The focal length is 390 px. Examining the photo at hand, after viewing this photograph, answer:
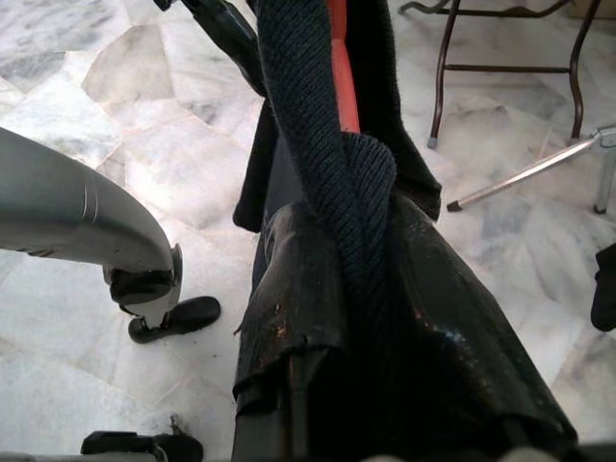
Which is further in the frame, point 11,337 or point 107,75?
point 107,75

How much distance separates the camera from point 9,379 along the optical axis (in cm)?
76.8

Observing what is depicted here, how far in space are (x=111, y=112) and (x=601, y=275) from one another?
4.312 feet

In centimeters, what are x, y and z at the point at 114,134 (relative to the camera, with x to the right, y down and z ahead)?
(-54.1, -25.3, 105.5)

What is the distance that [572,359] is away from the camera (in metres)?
0.910

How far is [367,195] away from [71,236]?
0.352 m

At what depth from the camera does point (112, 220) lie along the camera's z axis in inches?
14.83

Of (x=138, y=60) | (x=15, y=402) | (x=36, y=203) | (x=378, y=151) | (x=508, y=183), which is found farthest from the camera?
(x=138, y=60)

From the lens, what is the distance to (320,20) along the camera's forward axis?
7.0 centimetres

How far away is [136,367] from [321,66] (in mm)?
874

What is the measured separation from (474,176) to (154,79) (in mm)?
991

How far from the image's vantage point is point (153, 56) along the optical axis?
119.7 cm

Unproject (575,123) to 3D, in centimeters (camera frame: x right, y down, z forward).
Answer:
(80.6, -31.3, 117.7)

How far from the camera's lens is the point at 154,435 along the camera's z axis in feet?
2.430

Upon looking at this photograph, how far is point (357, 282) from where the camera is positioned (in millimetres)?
65

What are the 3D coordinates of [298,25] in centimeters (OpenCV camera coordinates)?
(-0.2, -3.6, 7.0)

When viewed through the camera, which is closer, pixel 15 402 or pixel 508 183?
pixel 15 402

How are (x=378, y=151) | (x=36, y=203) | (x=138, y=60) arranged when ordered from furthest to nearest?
(x=138, y=60)
(x=36, y=203)
(x=378, y=151)

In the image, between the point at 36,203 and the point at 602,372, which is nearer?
the point at 36,203

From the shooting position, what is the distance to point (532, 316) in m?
0.944

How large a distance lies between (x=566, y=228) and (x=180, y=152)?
108.2 cm

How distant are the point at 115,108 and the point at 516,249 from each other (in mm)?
1173

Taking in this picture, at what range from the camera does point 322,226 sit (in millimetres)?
69
